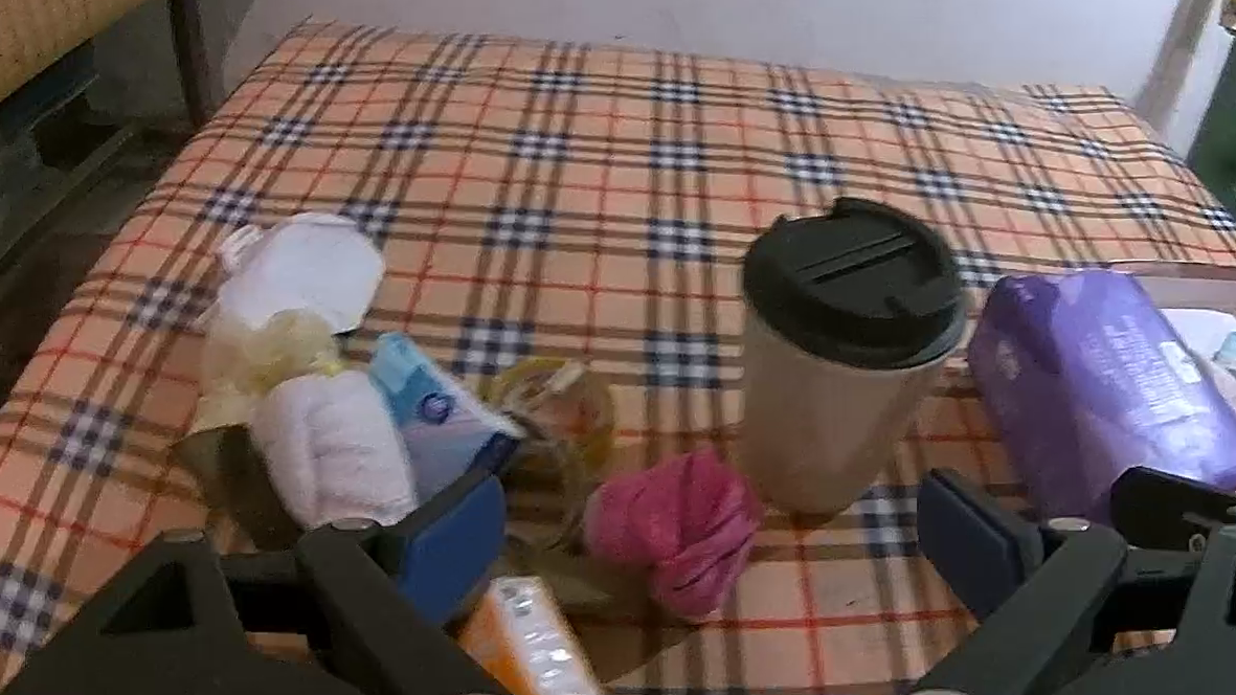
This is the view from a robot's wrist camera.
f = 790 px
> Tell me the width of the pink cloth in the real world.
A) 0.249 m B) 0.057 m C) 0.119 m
B
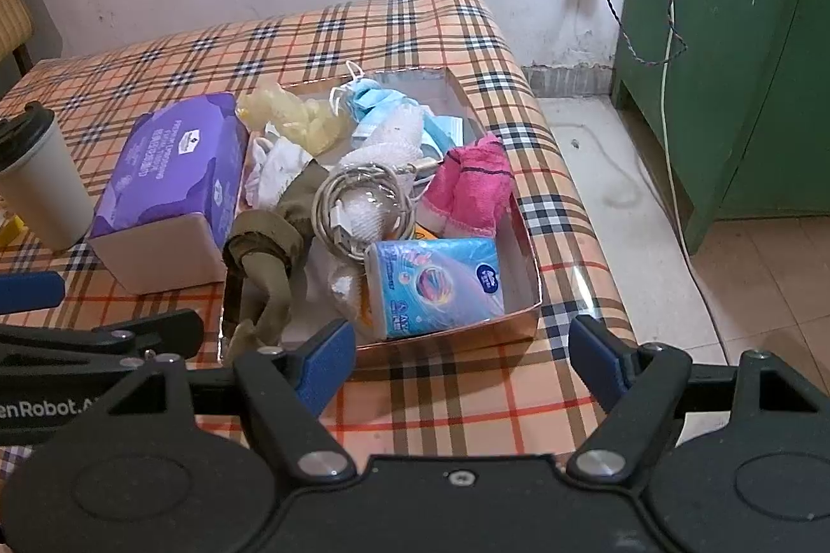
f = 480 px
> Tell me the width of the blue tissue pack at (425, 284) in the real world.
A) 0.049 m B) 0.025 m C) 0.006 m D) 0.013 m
A
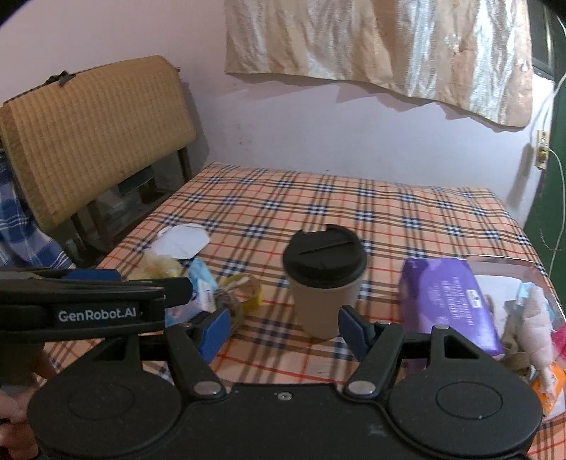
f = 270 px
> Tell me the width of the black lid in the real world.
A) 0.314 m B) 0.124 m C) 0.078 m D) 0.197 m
C
